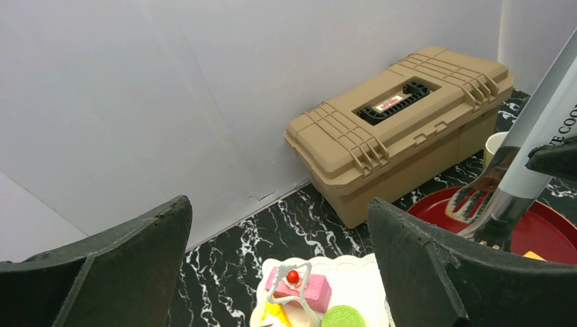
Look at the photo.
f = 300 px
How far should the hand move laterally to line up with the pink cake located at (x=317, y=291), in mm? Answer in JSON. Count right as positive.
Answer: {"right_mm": 37}
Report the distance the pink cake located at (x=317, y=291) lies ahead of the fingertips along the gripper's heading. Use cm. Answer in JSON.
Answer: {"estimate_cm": 1.2}
